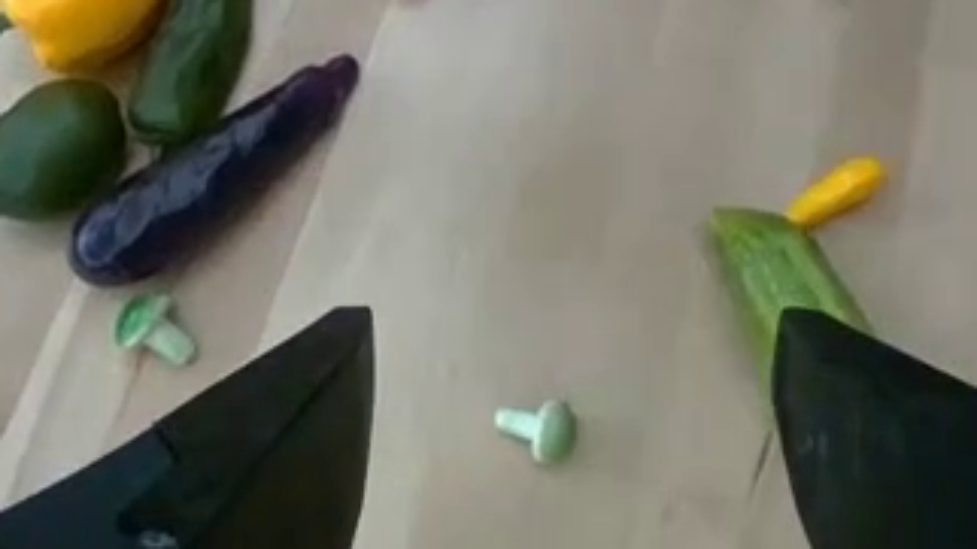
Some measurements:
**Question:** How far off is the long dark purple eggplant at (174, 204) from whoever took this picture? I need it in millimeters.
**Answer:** Around 442 mm

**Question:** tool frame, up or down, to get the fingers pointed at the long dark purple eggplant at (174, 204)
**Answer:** Down

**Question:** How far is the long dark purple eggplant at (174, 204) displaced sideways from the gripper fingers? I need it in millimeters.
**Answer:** Left by 147 mm

